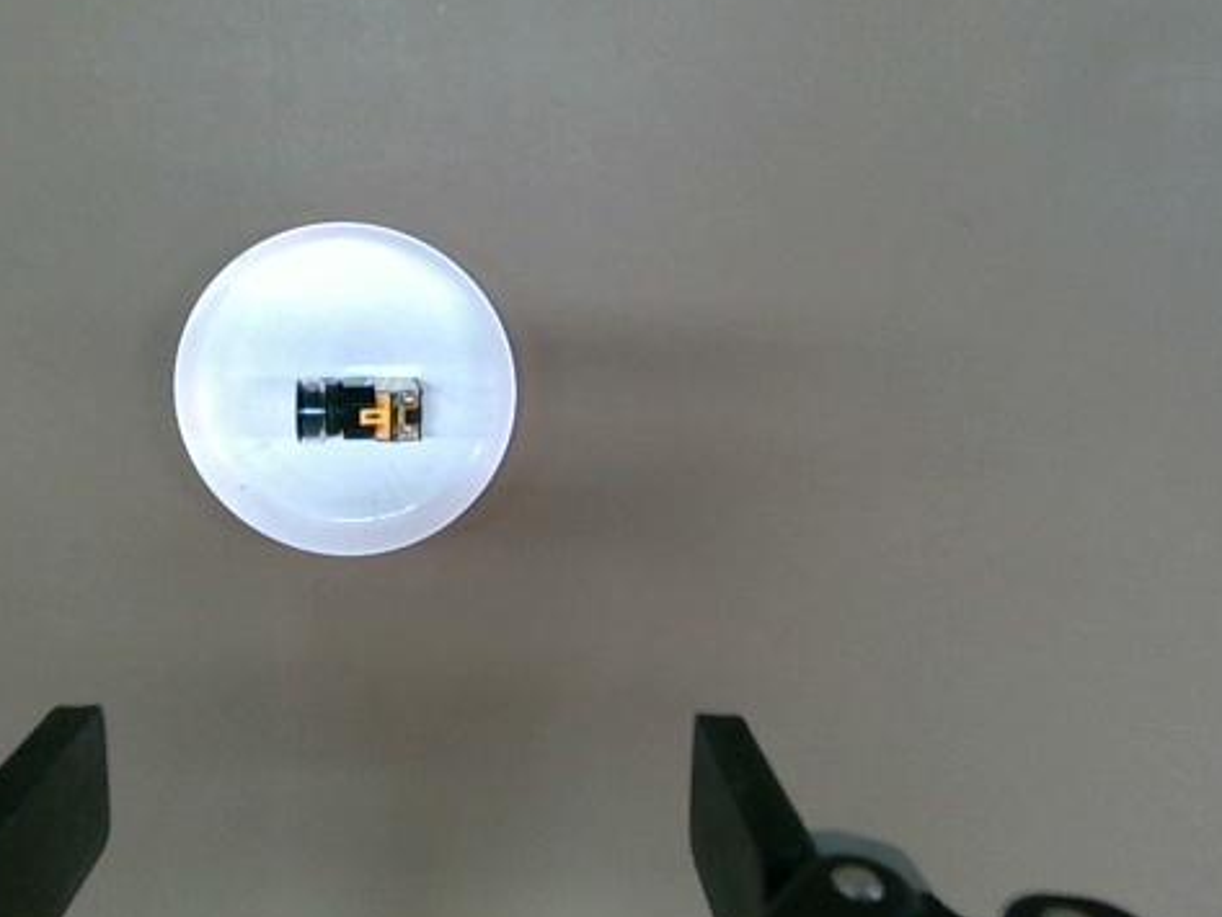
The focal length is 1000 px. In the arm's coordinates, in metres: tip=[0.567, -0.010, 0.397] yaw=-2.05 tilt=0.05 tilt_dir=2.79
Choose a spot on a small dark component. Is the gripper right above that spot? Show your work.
Small dark component: pixel (331, 409)
Where the gripper would land: (442, 362)
Gap right in the picture ≈ -0.059 m
Gap up in the picture ≈ -0.019 m
Picture right, in the arm's axes = (cos(yaw), sin(yaw)) = (cos(-2.05), sin(-2.05)) = (-0.461, -0.887)
Picture up, in the arm's axes = (-sin(yaw), cos(yaw)) = (0.887, -0.461)
Move = gap right × picture right + gap up × picture up = -0.059 × (-0.461, -0.887) + (-0.019) × (0.887, -0.461) = (0.010, 0.061) m
Target = tip + move = (0.567, -0.010) + (0.010, 0.061) = (0.577, 0.051) m
Distance to move = √(0.010² + 0.061²) = 0.062 m
Lined up (within 0.02 m)? 0.062 ≥ 0.02, so no
